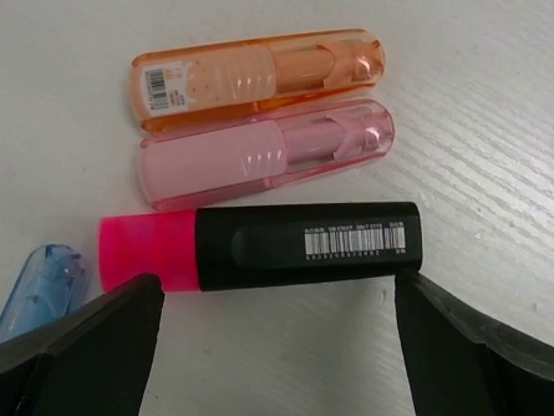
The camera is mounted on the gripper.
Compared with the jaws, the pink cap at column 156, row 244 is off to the left.
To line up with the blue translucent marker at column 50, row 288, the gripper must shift left.
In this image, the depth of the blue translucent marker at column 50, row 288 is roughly 16.5 cm.
